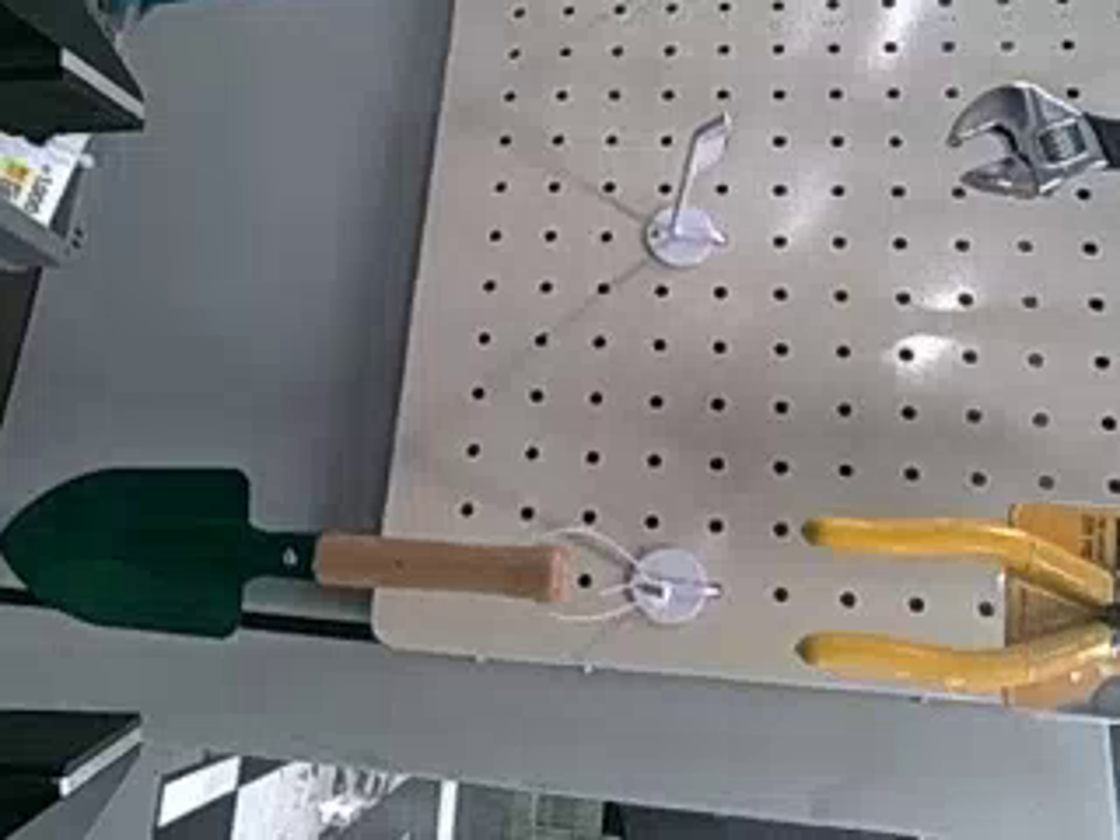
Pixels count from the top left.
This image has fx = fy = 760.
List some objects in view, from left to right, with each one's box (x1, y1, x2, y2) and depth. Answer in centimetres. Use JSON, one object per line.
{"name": "green garden trowel", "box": [0, 469, 567, 637], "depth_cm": 27.6}
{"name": "white adhesive hook", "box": [644, 112, 732, 270], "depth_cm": 38.2}
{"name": "yellow handled pliers", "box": [798, 518, 1120, 693], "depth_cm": 24.4}

